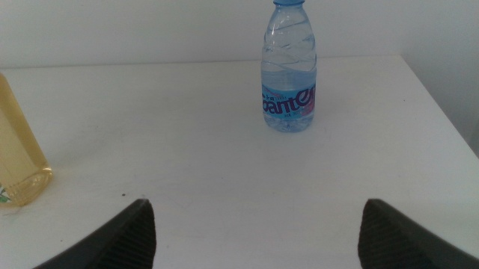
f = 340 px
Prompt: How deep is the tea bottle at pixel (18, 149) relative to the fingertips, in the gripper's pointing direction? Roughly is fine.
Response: 207 millimeters

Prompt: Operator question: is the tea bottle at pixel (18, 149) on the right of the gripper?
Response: Nope

